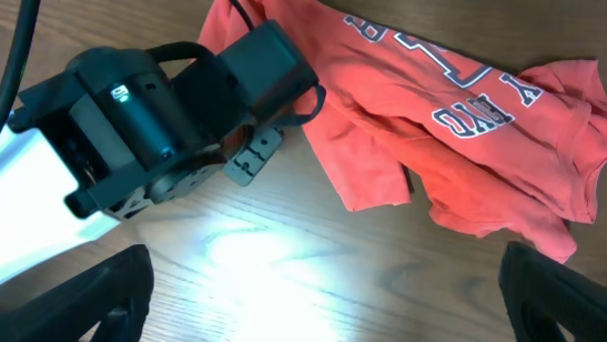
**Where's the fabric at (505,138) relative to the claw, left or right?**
Right, that's it.

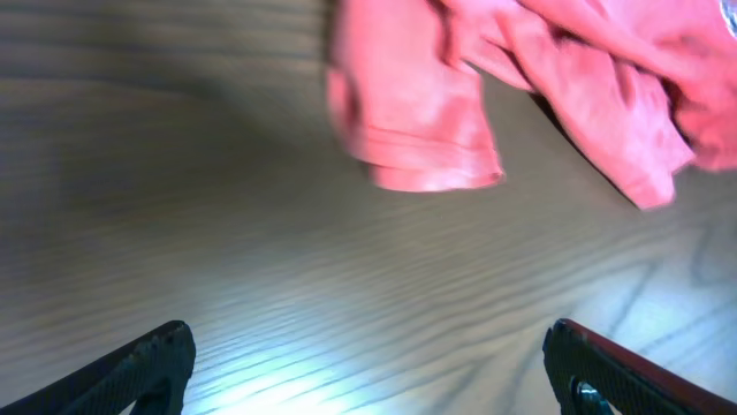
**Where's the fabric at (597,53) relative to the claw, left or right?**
Right, that's it.

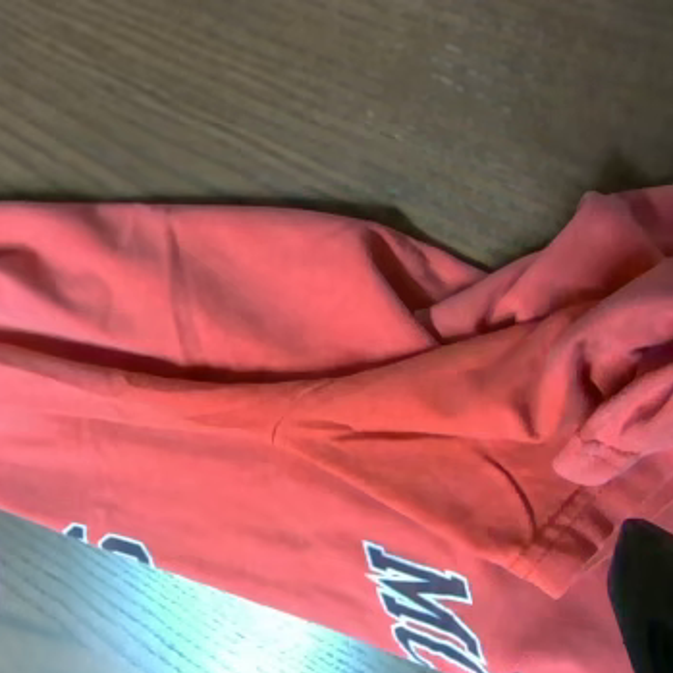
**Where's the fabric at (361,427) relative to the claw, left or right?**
Right, that's it.

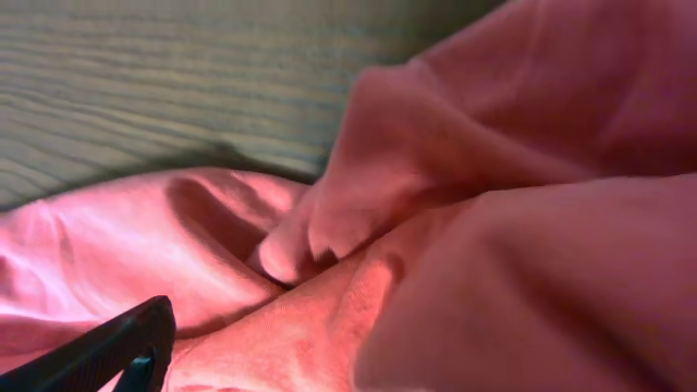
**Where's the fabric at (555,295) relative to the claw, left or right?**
Right, that's it.

